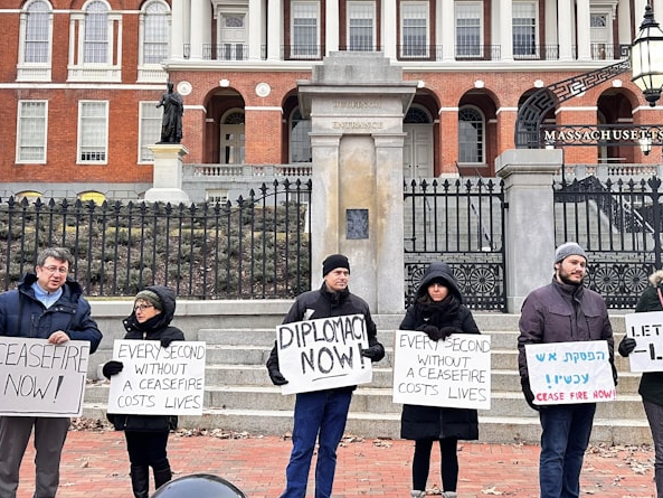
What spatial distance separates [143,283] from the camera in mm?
11761

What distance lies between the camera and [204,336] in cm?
1028

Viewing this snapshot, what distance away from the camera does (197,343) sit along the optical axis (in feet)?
18.8

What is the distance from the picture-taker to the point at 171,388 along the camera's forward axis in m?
5.57

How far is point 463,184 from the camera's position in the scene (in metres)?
29.7

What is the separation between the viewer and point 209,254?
1398 cm

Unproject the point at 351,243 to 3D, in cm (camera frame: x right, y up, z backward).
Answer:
(27, 8, -1007)

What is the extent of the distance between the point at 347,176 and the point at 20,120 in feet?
135

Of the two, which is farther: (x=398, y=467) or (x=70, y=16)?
(x=70, y=16)

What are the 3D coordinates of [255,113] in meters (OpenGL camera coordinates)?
(-4.25, 7.59, -42.55)

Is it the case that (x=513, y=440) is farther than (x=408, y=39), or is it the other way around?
(x=408, y=39)

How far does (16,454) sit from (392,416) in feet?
14.6

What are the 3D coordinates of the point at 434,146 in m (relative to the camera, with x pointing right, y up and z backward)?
(6.12, 6.12, -44.82)

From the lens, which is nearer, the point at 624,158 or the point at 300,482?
the point at 300,482

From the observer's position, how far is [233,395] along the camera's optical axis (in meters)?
9.25

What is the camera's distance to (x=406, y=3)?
45.7m

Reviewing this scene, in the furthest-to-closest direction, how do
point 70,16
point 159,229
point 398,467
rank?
point 70,16, point 159,229, point 398,467

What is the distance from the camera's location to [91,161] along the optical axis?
46449mm

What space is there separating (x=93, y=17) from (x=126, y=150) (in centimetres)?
856

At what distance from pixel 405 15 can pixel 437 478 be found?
41.9 m

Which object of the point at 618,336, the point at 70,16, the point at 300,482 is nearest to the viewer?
the point at 300,482

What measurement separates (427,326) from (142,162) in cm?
4264

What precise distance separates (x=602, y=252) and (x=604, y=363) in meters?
5.97
